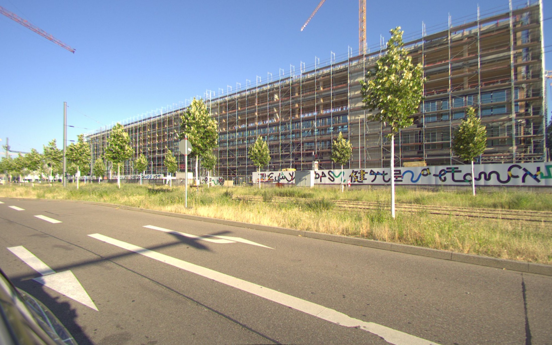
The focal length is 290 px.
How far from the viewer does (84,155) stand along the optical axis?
91.8ft

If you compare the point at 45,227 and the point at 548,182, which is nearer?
the point at 45,227

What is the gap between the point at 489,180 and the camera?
2813cm

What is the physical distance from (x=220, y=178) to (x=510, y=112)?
161 feet

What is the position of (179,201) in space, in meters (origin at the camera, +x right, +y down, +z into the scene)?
(-4.29, 1.35, 13.37)

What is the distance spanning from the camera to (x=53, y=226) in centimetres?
905

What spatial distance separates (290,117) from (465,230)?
186ft

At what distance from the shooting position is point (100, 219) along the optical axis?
10391 millimetres

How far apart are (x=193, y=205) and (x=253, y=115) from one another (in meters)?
53.9

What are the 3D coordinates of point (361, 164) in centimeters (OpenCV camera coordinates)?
(1439, -111, 4608)

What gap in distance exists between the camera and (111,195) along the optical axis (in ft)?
59.8

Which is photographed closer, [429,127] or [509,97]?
[509,97]

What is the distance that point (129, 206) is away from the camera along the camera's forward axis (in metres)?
13.4

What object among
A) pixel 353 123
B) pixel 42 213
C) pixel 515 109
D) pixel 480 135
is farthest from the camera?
pixel 353 123

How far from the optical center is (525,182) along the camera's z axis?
85.7ft

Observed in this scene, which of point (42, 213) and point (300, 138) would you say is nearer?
point (42, 213)

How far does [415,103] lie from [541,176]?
26.2 metres

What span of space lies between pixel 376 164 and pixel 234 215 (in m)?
39.3

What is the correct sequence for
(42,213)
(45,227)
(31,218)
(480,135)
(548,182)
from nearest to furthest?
(45,227) → (31,218) → (42,213) → (480,135) → (548,182)

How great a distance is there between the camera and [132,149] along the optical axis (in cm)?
2179

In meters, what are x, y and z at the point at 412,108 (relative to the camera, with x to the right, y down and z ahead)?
(4.06, -1.77, 8.27)

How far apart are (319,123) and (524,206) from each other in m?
39.5

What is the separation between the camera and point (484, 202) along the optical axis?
14174mm
